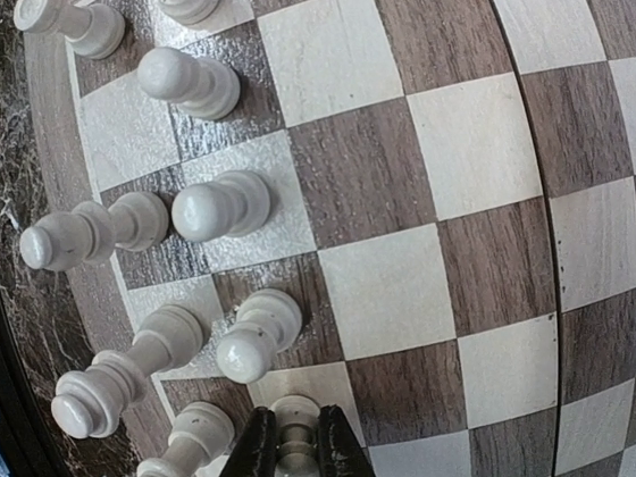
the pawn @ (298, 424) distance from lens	3 inches
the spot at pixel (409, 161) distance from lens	3 inches
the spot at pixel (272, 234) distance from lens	4 inches
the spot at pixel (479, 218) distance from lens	3 inches
